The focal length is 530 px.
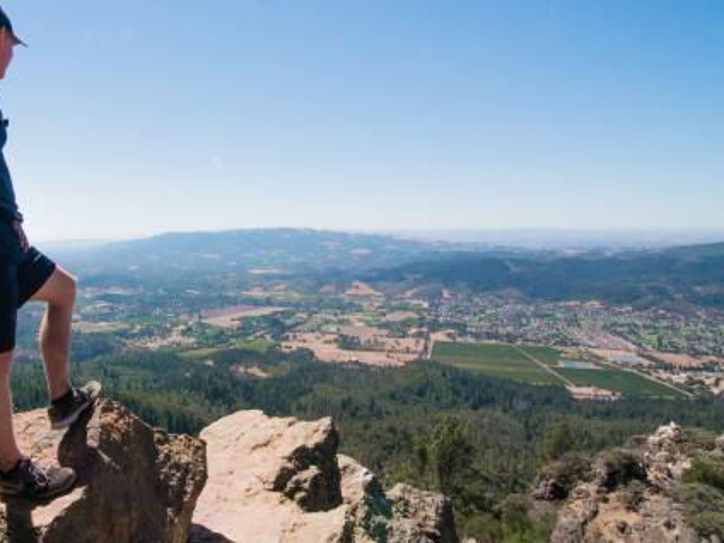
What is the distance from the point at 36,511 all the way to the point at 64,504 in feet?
0.67

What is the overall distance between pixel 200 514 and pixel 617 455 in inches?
1016

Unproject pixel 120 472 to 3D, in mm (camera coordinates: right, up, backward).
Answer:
(-2210, -1838, -4587)

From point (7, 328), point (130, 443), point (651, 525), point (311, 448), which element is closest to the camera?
point (7, 328)

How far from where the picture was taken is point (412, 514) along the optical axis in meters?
7.67

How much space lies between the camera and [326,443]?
8.05 meters

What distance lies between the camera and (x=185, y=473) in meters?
5.38

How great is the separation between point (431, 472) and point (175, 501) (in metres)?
43.8

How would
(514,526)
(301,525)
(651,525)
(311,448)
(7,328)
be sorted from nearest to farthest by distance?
(7,328) → (301,525) → (311,448) → (651,525) → (514,526)

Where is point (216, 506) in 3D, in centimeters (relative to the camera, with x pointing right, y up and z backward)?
(-190, -305, -660)

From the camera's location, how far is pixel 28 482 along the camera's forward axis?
3.91 metres

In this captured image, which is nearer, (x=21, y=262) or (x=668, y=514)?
(x=21, y=262)

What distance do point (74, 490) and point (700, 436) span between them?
3832cm

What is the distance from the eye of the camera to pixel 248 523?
624 cm

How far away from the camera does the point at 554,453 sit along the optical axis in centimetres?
5199

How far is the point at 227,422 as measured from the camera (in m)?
9.92

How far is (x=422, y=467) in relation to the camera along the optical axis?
159ft

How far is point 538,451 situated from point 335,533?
78.1 metres

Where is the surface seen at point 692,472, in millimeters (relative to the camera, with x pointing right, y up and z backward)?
(15482, -9560, -26398)

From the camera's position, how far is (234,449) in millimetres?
8531

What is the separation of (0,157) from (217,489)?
5.18 meters

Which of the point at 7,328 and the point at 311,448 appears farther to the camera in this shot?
the point at 311,448

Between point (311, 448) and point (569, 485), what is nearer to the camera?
point (311, 448)
